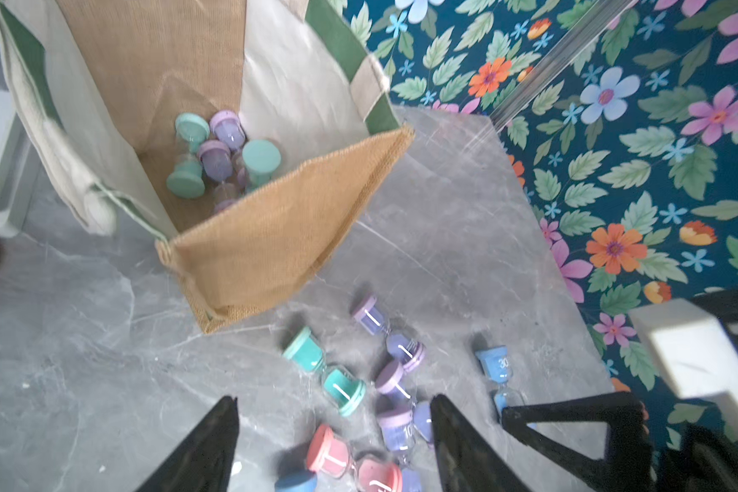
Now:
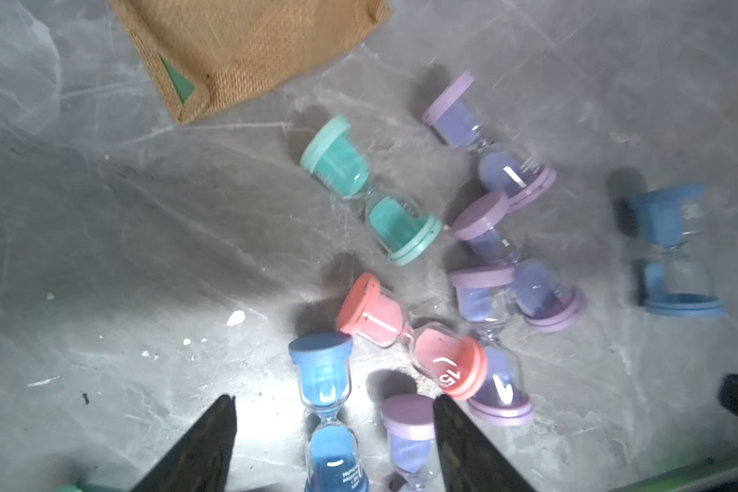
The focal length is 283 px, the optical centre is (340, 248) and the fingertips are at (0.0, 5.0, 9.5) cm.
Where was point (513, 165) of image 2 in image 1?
[404, 343]
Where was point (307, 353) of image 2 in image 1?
[286, 490]
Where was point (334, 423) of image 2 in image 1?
out of view
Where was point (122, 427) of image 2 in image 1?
out of view
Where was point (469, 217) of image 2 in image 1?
[383, 378]
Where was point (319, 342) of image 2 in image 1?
[294, 480]
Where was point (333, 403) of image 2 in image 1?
out of view
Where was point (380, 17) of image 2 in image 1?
[324, 261]
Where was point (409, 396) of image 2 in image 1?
out of view
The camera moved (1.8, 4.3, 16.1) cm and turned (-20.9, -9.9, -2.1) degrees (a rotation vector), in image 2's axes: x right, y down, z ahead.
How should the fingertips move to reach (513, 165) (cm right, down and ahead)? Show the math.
Same point in image 1: (404, 343)
Lens distortion: small, but non-square pixels can throw off triangulation
Estimated depth ≈ 20.5 cm
Right of the camera ≈ 12.5 cm
Down from the camera ≈ -5.7 cm
From the fingertips = (right, down, depth) - fingertips = (12.5, -5.7, 20.5) - (0.0, 5.0, 9.5) = (12.5, -10.7, 11.0) cm
If I closed now, would that point be between the fingertips? no
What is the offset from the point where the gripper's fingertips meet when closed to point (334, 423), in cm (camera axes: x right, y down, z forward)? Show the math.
Same point in image 1: out of view, so can't triangulate
Estimated depth ≈ 19.0 cm
Right of the camera ≈ -0.4 cm
Down from the camera ≈ 11.0 cm
From the fingertips = (right, down, depth) - fingertips = (-0.4, 11.0, 19.0) - (0.0, 5.0, 9.5) = (-0.4, 6.0, 9.5) cm
If I closed now, would that point be between the fingertips? no
